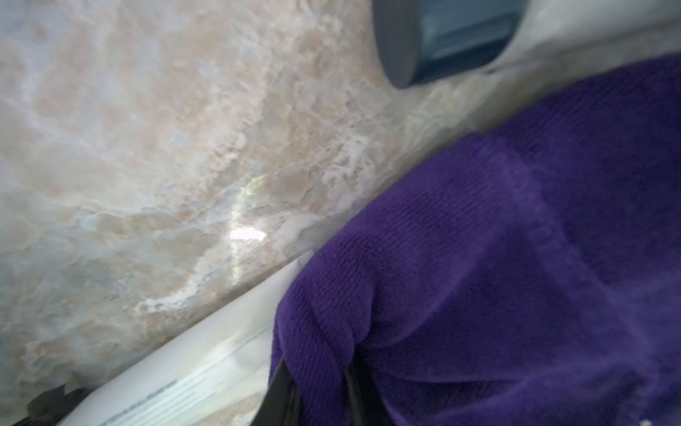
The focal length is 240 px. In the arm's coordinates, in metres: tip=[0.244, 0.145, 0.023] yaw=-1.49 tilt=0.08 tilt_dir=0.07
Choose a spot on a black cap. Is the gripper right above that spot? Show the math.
Black cap: pixel (452, 42)
Going straight down, the gripper lands at: (330, 319)
Error right in the image ≈ 0.023 m
Error up in the image ≈ 0.094 m
Image right, in the arm's axes = (cos(yaw), sin(yaw)) = (cos(-1.49), sin(-1.49)) = (0.081, -0.997)
Image up, in the arm's axes = (-sin(yaw), cos(yaw)) = (0.997, 0.081)
Move = error right × image right + error up × image up = 0.023 × (0.081, -0.997) + 0.094 × (0.997, 0.081) = (0.096, -0.015) m
New position = tip + move = (0.244, 0.145) + (0.096, -0.015) = (0.340, 0.130) m
Length of the move = √(0.096² + (-0.015)²) = 0.097 m
Lined up (within 0.02 m)? 0.097 ≥ 0.02, so no
